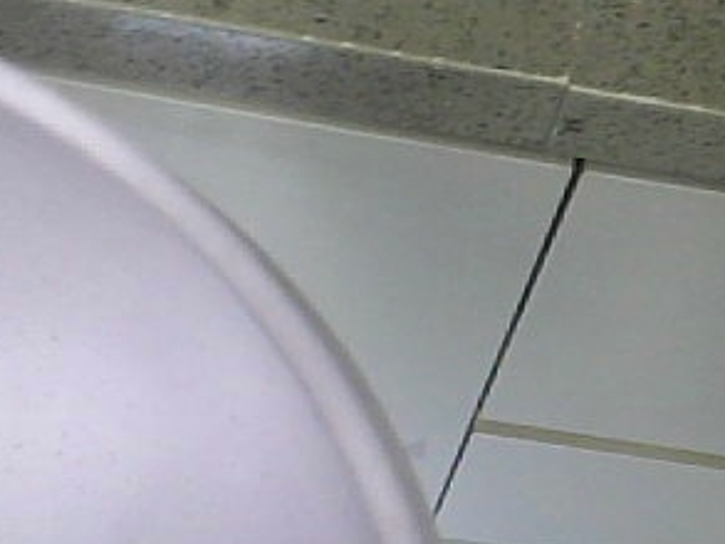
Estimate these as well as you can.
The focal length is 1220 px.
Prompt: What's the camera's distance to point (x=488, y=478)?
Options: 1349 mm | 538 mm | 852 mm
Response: 852 mm

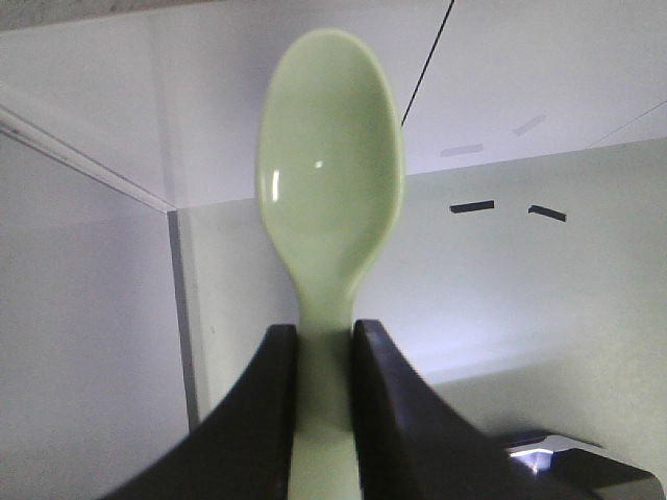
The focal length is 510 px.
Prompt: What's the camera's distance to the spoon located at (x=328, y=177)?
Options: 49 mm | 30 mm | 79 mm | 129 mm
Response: 129 mm

